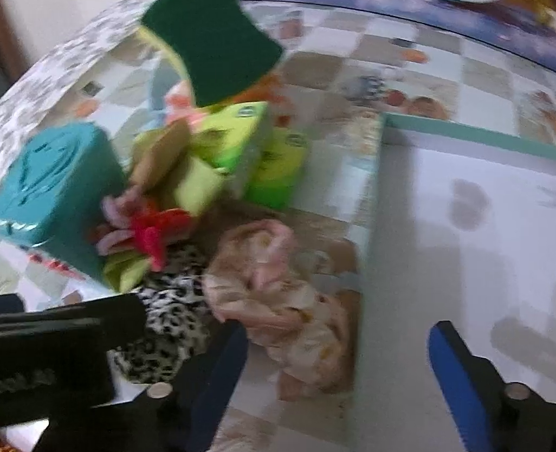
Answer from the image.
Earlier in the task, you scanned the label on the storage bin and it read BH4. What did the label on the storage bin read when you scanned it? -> The storage bin's label read BH4.
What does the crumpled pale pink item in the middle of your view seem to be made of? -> Soft fabric
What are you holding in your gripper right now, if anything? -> You don't appear to be holding anything.
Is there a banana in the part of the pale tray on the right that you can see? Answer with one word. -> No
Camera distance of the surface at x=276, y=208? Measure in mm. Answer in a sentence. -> Measured from the camera, the surface at x=276, y=208 is 203 mm away.
